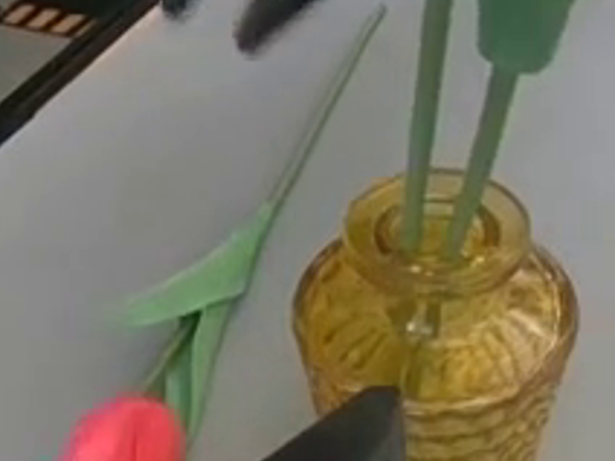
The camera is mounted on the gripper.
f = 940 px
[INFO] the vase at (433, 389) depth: 21.4 cm
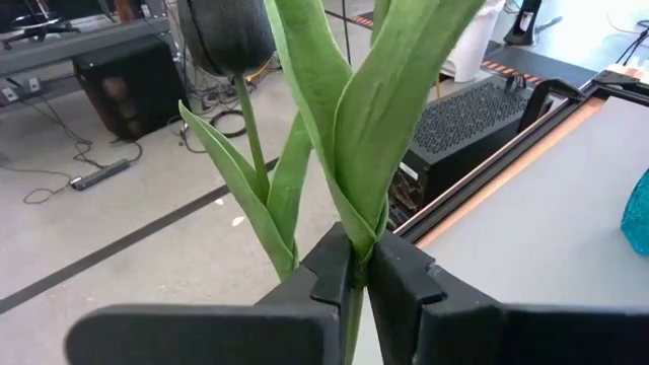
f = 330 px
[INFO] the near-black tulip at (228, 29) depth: 12.7 cm
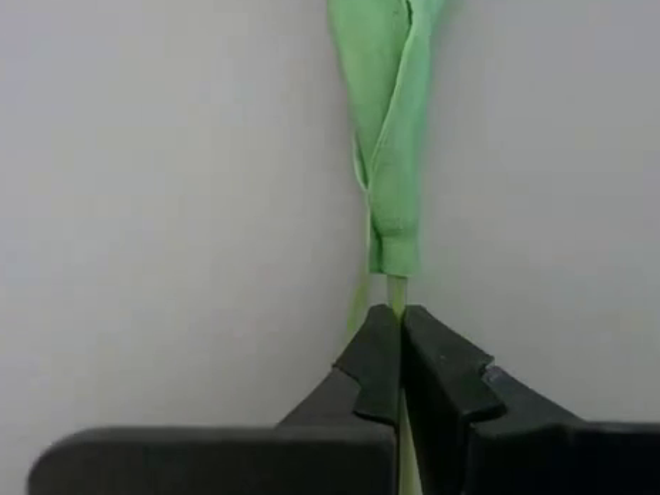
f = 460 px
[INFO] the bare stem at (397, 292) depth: 13.7 cm
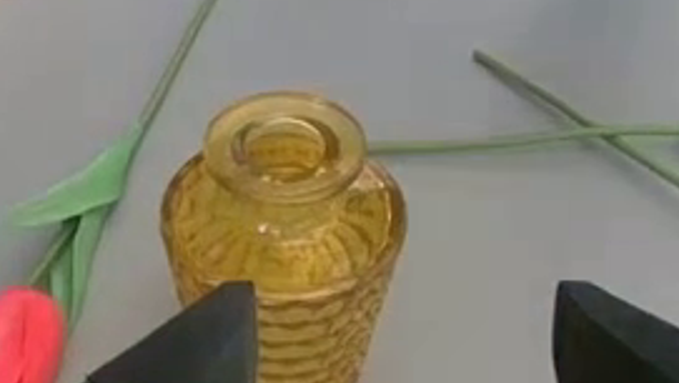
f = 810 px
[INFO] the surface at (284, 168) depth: 22.4 cm
